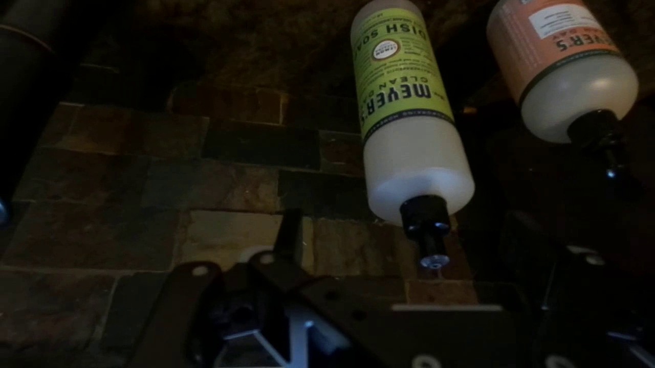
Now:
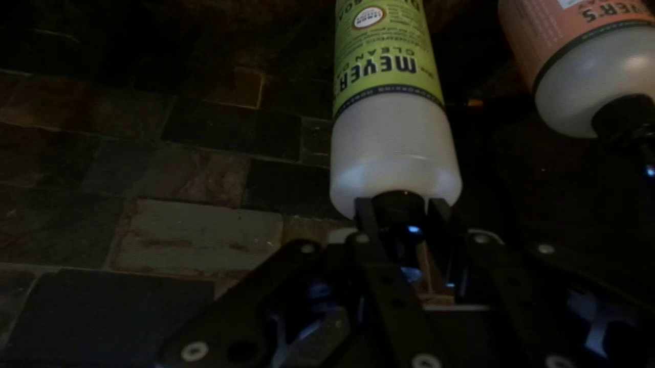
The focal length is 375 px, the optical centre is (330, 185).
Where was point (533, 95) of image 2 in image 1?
[519, 108]
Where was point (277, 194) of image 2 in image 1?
[305, 200]
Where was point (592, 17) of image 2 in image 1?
[564, 47]
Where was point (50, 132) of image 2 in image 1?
[108, 156]
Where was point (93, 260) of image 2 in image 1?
[161, 264]
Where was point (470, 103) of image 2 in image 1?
[465, 110]
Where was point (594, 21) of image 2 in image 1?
[566, 50]
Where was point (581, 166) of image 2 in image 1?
[561, 166]
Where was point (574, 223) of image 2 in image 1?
[558, 213]
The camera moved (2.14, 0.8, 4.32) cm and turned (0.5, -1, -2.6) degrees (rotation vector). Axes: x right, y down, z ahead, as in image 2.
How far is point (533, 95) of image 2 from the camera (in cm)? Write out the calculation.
Same point in image 1: (519, 108)
Lens distortion: small
Corrected for the turn = (519, 108) rotated by (-0.5, 1, 2.6) degrees = (530, 120)
Shift in y = 120 - 95 = 25 px
Pixels from centre = 120 - 185 = -65 px
Depth = (focal length * move down - pixels from centre * move ahead) / shift = (375 * 0.8 - (-65) * 4.32) / 25 = (300 - (-280.8)) / 25 = 580.8 / 25 = 23.2 cm
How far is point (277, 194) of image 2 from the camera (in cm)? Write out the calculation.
Same point in image 1: (305, 200)
Lens distortion: small
Corrected for the turn = (305, 200) rotated by (-0.5, 1, 2.6) degrees = (311, 202)
Shift in x = 311 - 277 = 34 px
Pixels from centre = 311 - 330 = -19 px
Depth = (focal length * move right - pixels from centre * move ahead) / shift = (375 * 2.14 - (-19) * 4.32) / 34 = (802.5 - (-82.08)) / 34 = 884.58 / 34 = 26.0 cm
